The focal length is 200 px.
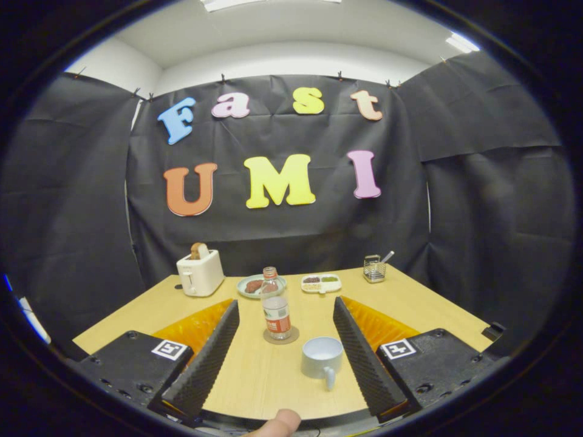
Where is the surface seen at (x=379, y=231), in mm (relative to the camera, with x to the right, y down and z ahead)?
(488, 82, 1010)

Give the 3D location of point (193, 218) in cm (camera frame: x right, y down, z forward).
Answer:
(-52.3, -0.3, 95.4)

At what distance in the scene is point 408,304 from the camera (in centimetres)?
50.0

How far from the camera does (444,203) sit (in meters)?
0.87

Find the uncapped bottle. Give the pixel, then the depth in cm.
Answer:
(275, 308), 39.9 cm

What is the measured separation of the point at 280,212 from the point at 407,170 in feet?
2.65

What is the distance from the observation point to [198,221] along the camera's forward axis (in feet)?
3.14

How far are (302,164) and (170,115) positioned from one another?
0.96m

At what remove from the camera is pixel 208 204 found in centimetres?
96.2

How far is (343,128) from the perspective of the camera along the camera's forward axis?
39.05 inches

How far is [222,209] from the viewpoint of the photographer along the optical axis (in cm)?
96.8

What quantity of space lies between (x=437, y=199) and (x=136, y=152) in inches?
74.46

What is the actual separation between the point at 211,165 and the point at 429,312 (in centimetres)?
121.1

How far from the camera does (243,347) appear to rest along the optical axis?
373 millimetres

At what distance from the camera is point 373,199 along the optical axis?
1.01 metres
